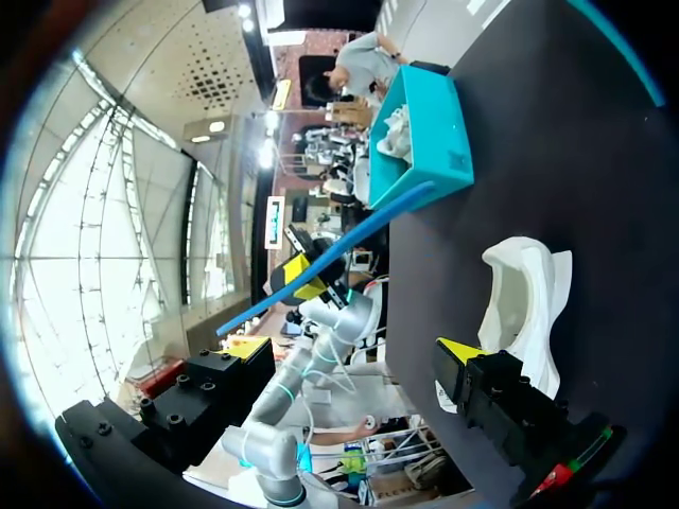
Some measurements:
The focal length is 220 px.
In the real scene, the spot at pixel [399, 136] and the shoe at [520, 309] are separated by 53 centimeters, point to point.
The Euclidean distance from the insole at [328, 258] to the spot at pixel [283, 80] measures 701 centimeters.
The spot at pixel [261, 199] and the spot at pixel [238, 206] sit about 83 centimeters from each other.
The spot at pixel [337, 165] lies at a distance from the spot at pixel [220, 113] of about 409 centimeters.
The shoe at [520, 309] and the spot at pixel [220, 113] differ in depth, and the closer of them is the shoe at [520, 309].
